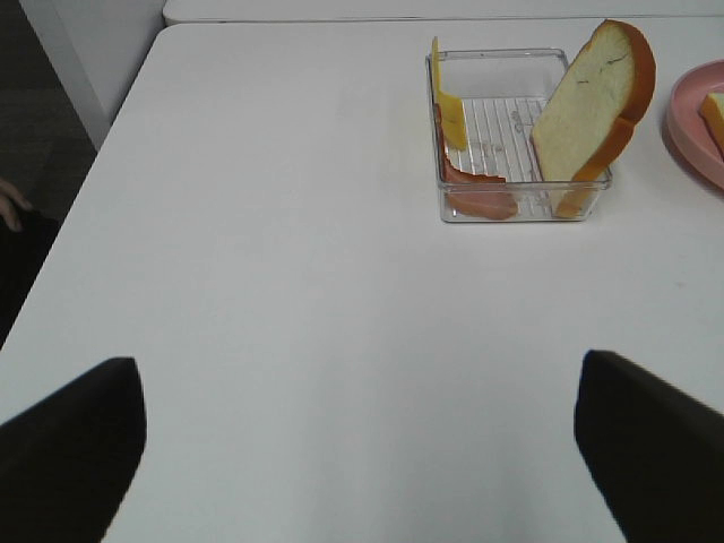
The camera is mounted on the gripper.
Operator: how much further forward from the gripper tips to the upright bread slice at <588, 109>
Give it in inches. Format: JSON
Robot: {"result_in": 13.5}
Operator: In the wrist-mounted camera's picture, how far above or below the tool's aim does the upright bread slice at <588, 109> appear, in inches? Format: JSON Positive means up.
Robot: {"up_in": 0.7}
Operator: lateral offset of the upright bread slice at <588, 109> from the gripper fingers, in inches? Format: JSON Use signs: + is right.
Robot: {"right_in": 7.2}
